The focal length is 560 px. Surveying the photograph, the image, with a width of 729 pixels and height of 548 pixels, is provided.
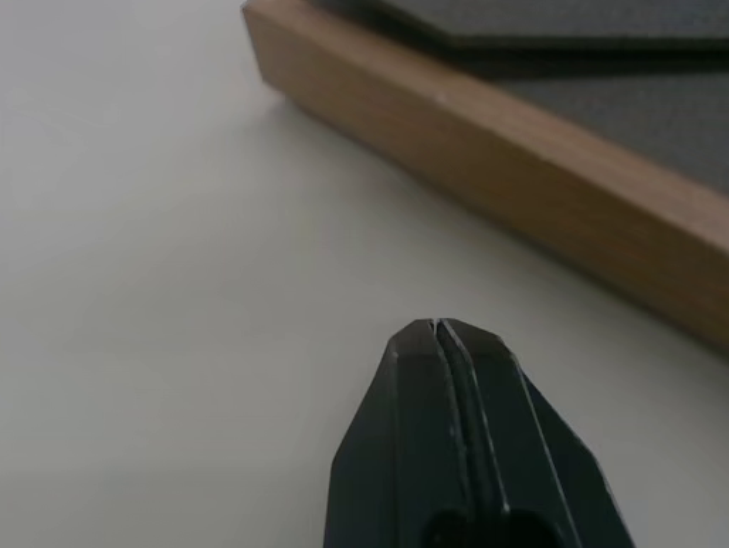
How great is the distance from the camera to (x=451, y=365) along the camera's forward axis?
0.071m

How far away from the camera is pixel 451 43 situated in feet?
0.323

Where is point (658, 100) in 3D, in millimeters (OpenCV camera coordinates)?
(52, -31, 99)

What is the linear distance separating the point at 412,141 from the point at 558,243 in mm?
34

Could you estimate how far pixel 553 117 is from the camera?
3.75 inches

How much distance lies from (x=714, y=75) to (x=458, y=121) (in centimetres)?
4.9

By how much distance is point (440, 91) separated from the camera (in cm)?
10.1

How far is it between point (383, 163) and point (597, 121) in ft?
0.149

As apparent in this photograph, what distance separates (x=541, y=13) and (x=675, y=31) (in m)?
0.024

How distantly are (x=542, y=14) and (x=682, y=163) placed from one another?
3.6 cm

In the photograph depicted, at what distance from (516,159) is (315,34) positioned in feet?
0.158

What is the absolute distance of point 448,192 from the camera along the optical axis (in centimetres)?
11.2

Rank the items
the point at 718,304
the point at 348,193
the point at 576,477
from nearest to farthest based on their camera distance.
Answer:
the point at 576,477, the point at 718,304, the point at 348,193

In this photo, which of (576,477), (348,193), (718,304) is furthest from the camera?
(348,193)

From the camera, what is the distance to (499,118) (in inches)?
3.78

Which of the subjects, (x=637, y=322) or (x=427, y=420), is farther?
(x=637, y=322)

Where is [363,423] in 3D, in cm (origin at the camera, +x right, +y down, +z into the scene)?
(0.0, 1.9, 6.9)

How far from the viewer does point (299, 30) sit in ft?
0.373

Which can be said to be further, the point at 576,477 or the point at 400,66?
the point at 400,66

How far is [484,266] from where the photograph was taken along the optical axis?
10.8 cm

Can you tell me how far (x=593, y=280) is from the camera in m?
0.104

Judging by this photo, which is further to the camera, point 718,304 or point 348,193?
point 348,193

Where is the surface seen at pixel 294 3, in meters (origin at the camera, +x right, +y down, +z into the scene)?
(-0.014, -0.056, 0.118)
